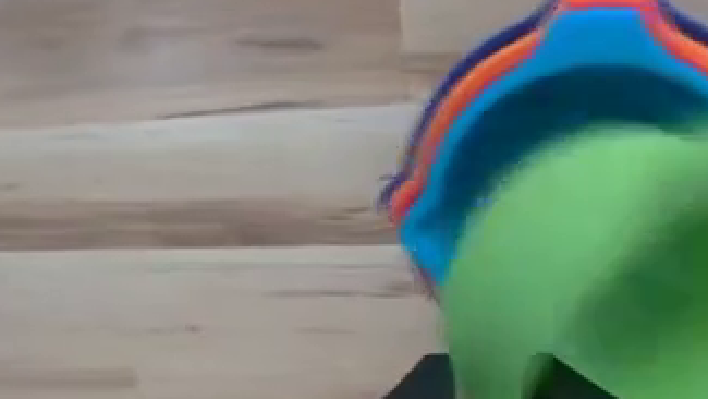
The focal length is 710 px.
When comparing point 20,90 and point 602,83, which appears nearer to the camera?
point 602,83

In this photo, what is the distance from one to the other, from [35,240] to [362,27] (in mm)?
145

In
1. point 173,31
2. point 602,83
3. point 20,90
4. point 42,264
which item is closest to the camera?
point 602,83

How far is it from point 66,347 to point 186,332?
0.174 feet

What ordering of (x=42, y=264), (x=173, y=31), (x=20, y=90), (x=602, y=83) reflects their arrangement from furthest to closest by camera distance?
(x=42, y=264) > (x=20, y=90) > (x=173, y=31) > (x=602, y=83)

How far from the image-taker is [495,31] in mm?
198

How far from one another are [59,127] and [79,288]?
60mm

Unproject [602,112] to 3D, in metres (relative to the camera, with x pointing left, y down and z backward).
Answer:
(-0.047, -0.016, -0.130)

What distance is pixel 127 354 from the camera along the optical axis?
0.890 feet

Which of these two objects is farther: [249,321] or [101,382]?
[101,382]

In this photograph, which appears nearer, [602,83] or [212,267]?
[602,83]

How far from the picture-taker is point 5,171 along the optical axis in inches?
10.21

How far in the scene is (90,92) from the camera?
240 mm

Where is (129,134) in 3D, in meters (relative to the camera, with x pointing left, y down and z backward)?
(0.072, -0.021, -0.241)

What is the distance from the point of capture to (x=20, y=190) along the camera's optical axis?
0.260m

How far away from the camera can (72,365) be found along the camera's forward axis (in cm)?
28.0

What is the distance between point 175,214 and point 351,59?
82 millimetres

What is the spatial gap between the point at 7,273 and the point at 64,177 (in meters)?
0.050

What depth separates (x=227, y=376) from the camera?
26.2 centimetres

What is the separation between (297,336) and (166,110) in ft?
0.284

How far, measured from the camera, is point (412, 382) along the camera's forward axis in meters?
0.092

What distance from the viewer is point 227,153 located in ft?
0.767

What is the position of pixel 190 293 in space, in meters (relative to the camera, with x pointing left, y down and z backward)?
(0.057, 0.034, -0.254)
